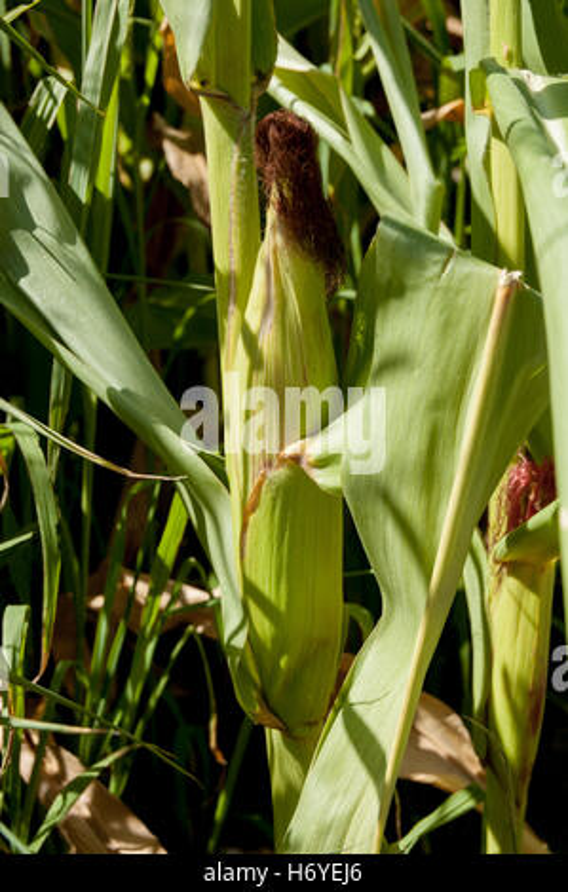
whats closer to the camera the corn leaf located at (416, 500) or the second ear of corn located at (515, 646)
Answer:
the corn leaf
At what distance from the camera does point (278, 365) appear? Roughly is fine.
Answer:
78 centimeters
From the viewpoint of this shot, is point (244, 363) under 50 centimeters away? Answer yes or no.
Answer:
no
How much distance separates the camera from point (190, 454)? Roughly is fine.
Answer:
80 centimeters
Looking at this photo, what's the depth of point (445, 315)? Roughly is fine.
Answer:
71 centimeters
